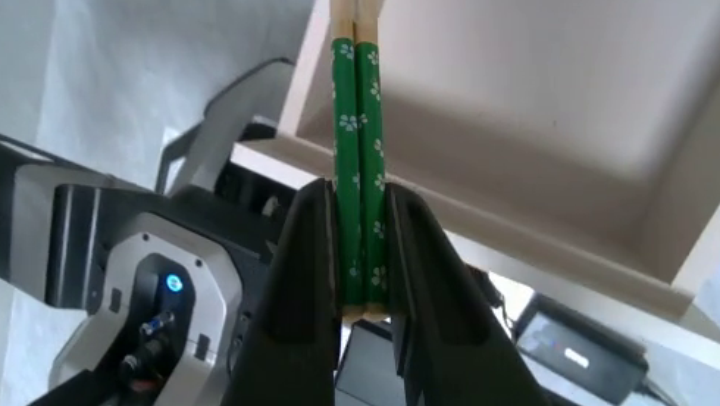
The camera is separated from the spot at (x=692, y=266) by 36.5 centimeters.
The spot at (x=147, y=72) lies at roughly 104.9 centimeters from the camera.
The vector from the spot at (x=238, y=24) to the spot at (x=579, y=212) has a length of 75.3 centimeters.
Along the camera's viewing axis, the spot at (x=631, y=239) is 48.1 centimeters out.
The photo places the spot at (x=12, y=322) at a depth of 130.6 centimeters.
The z-distance from the camera to the spot at (x=579, y=212) is 50.2 centimeters.
